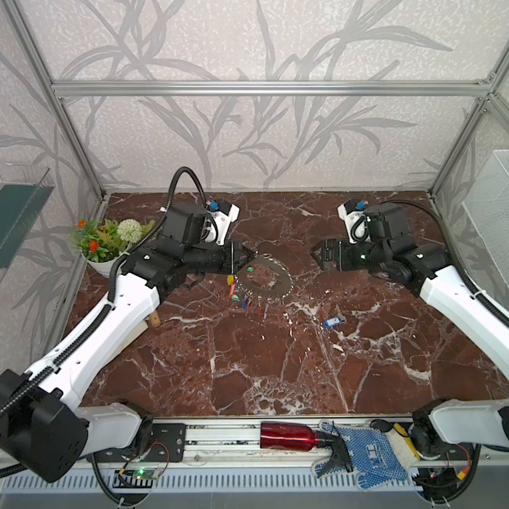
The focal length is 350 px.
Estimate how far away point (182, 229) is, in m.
0.572
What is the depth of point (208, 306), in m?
0.965
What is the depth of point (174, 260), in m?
0.559
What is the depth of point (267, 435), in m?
0.725
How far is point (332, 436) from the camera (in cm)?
73.8
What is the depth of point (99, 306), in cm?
48.7
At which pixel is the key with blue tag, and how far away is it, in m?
(336, 321), 0.927 m
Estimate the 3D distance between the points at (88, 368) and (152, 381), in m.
0.445
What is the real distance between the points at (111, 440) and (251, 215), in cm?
74.1
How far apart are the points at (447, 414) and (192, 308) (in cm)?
61.7
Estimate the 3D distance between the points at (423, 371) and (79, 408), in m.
0.756
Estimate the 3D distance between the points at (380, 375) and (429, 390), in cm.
10.9
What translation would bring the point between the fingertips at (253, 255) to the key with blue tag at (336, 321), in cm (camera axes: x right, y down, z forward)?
21.7, 19.0, 17.2
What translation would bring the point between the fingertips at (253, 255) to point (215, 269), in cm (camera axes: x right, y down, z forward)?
-7.2, 1.8, -8.9
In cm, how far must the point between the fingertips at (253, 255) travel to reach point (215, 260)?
12.2
